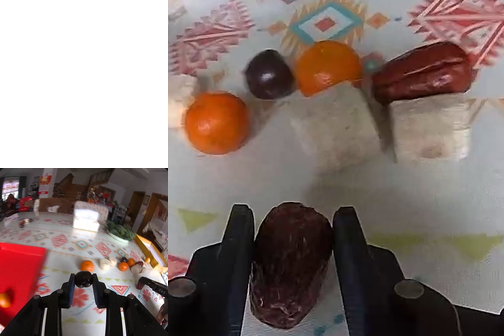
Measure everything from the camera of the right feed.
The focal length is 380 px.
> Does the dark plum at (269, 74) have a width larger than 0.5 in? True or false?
True
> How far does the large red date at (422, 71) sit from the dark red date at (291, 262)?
3.9 in
